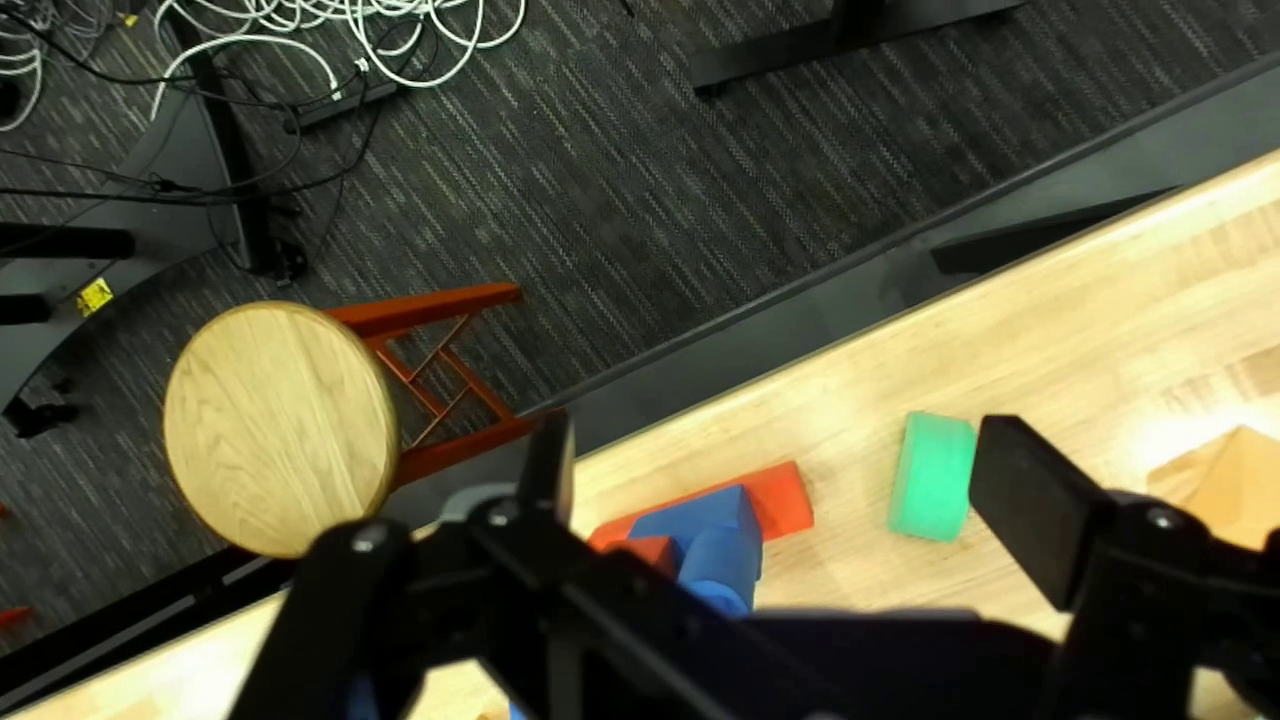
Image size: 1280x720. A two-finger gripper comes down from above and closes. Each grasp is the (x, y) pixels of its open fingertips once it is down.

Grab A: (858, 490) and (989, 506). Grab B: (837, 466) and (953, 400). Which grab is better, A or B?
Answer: A

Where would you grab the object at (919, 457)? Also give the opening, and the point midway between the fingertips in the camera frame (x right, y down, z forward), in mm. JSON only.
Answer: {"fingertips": [[879, 468], [967, 482]], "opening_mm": 55, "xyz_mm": [184, 75, 477]}

